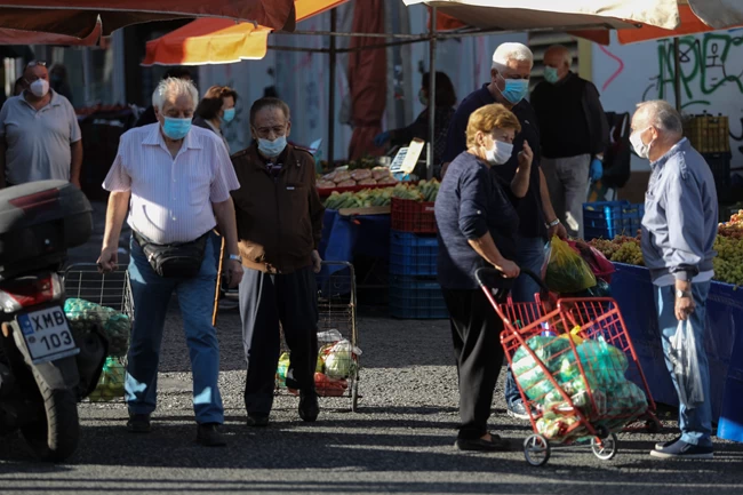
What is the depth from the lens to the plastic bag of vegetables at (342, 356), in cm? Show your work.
Edge pixels: (343, 339), (343, 379)
Physical size across the view ≈ 22.5 cm
Apparent size = 379 - 339 = 40 px
Focal length ≈ 2740 px
Distance = focal length × physical size / apparent size = 2740 × 22.5 / 40 = 1541.2 cm
